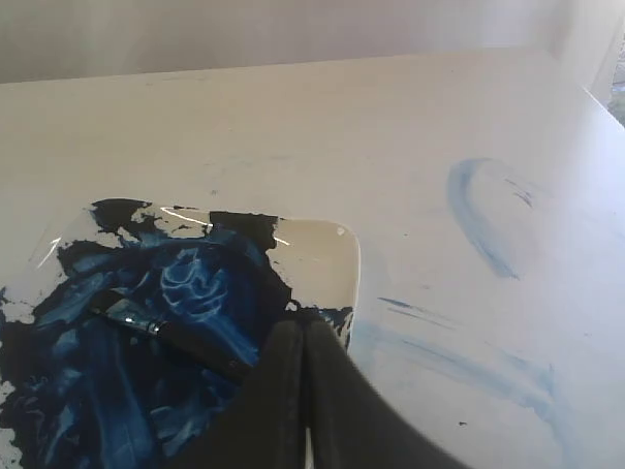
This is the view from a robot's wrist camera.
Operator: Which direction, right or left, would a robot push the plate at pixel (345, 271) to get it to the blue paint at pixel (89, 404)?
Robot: Left.
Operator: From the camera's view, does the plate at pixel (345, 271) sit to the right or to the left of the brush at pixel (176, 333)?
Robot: Right.
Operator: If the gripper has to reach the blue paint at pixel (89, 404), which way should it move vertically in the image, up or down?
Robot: Down.
